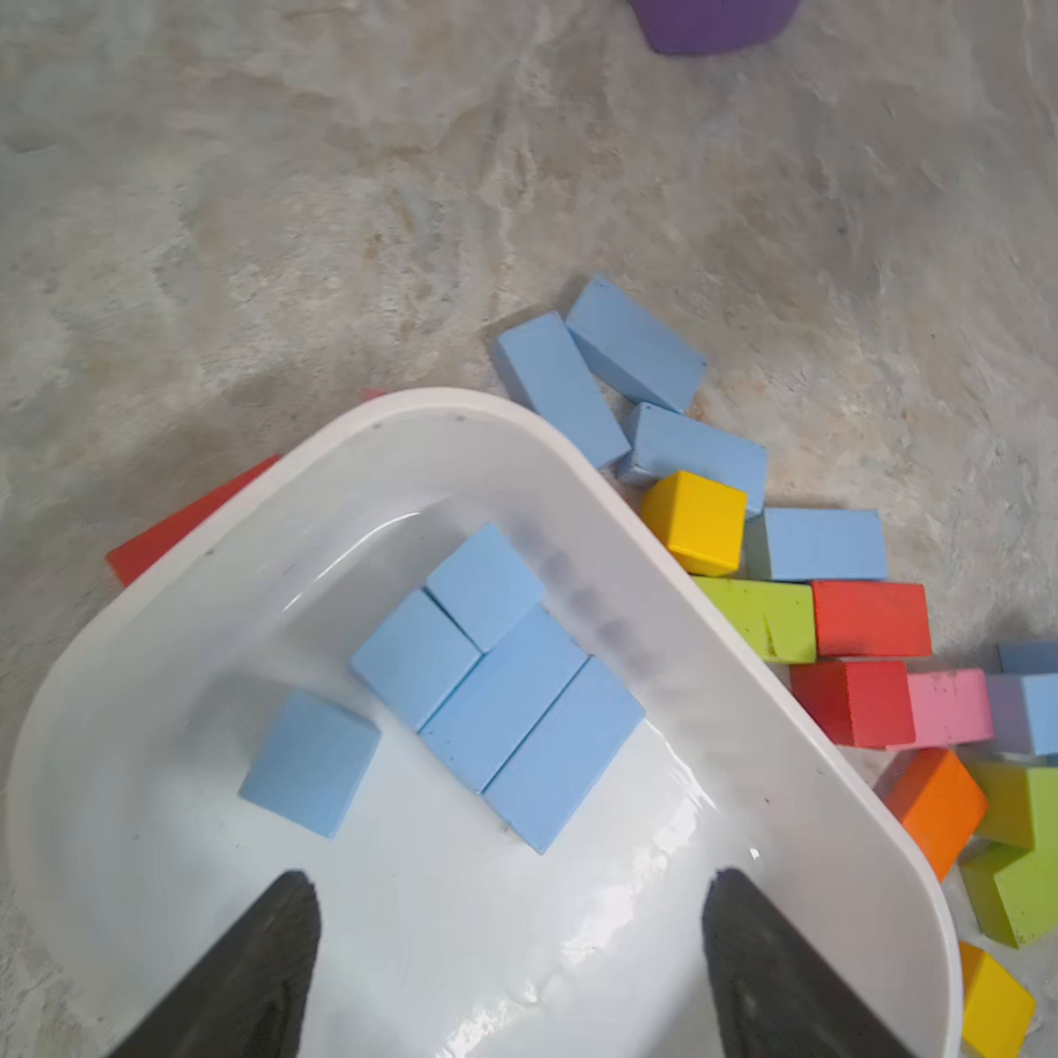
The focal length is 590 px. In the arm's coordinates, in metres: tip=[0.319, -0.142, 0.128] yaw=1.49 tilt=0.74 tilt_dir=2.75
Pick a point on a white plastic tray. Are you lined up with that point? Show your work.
White plastic tray: at (443, 408)
Going straight down, the gripper lands at: (429, 793)
Offset right in the picture ≈ -0.007 m (as if seen from straight overhead; perspective puts the point's pixel right of the landing spot)
Offset up in the picture ≈ 0.100 m
Picture right, in the arm's axes = (cos(yaw), sin(yaw)) = (cos(1.49), sin(1.49)) = (0.081, 0.997)
Picture up, in the arm's axes = (-sin(yaw), cos(yaw)) = (-0.997, 0.081)
Move = offset right × picture right + offset up × picture up = -0.007 × (0.081, 0.997) + 0.100 × (-0.997, 0.081) = (-0.100, 0.001) m
Goal = tip + move = (0.319, -0.142) + (-0.100, 0.001) = (0.219, -0.141) m
Distance to move = √((-0.100)² + 0.001²) = 0.100 m
Lined up (within 0.02 m)? 0.100 ≥ 0.02, so no
